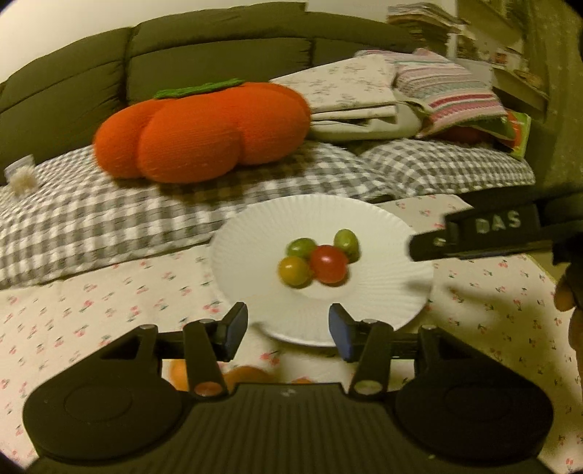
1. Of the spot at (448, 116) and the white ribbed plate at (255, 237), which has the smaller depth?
the white ribbed plate at (255, 237)
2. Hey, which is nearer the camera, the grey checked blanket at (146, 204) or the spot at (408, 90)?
the grey checked blanket at (146, 204)
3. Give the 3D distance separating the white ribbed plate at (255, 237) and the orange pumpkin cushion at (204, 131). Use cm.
13.6cm
